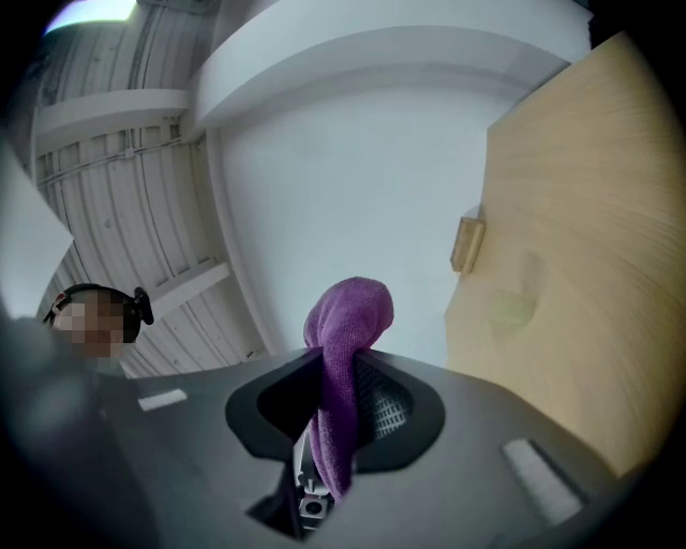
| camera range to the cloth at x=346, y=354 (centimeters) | 9.5 |
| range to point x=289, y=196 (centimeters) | 93.9 |
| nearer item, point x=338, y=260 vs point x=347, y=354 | point x=347, y=354 |
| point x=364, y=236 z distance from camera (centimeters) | 87.1 |
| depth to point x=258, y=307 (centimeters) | 174.7 |
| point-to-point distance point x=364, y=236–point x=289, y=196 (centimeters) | 53.2 |
